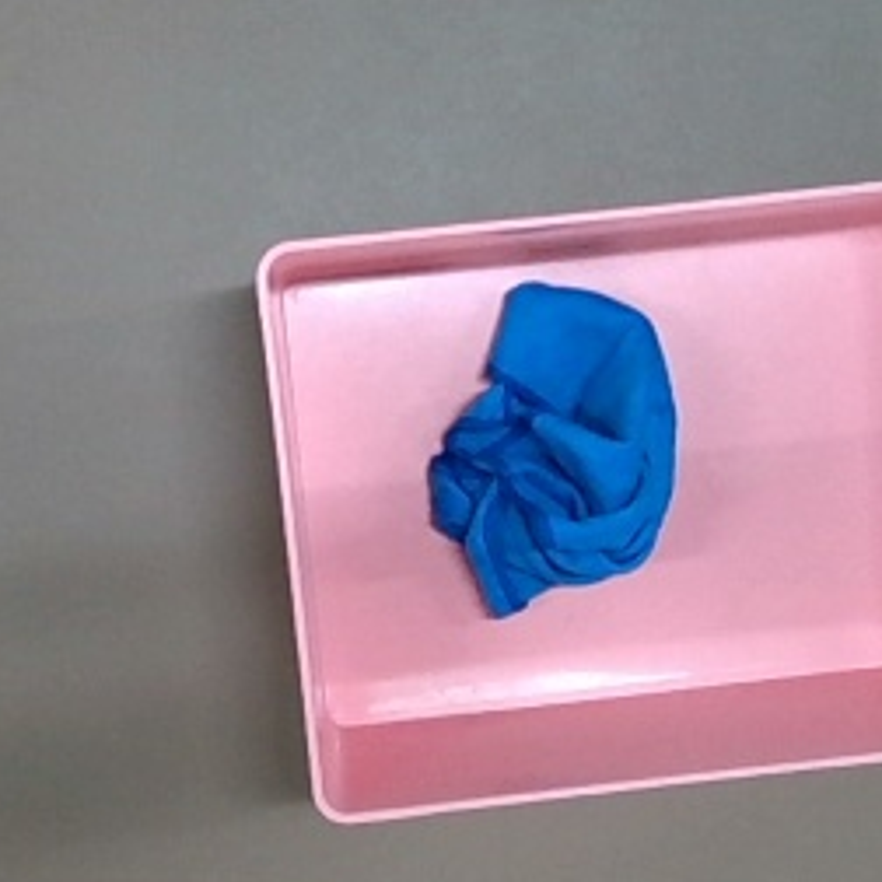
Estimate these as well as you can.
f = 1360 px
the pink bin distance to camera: 65.1 centimetres
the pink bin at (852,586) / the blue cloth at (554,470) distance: 17.3 centimetres
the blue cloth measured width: 10.3 centimetres
